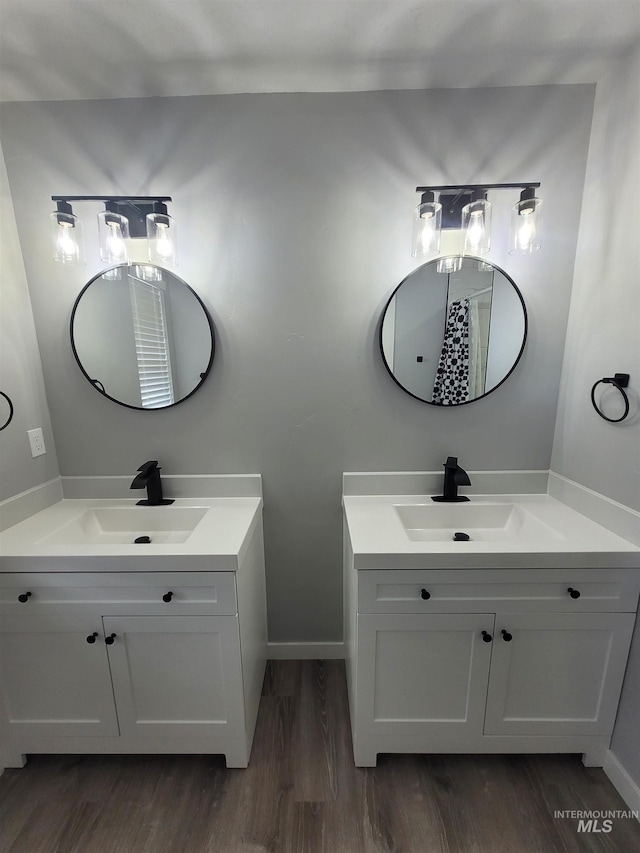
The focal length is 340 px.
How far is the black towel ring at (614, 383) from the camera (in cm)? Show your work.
Opposite edges: (616, 373), (616, 423)
Physical size: about 17.5 cm
Apparent size = 423 - 373 = 50 px
Depth = focal length * physical size / apparent size = 340 * 17.5 / 50 = 119.0 cm
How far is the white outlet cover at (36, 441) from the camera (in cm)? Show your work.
Opposite edges: (33, 428), (38, 457)
Physical size: about 12.4 cm
Apparent size = sqrt((38 - 33)^2 + (457 - 428)^2) = 29 px
Depth = focal length * physical size / apparent size = 340 * 12.4 / 29 = 145.4 cm
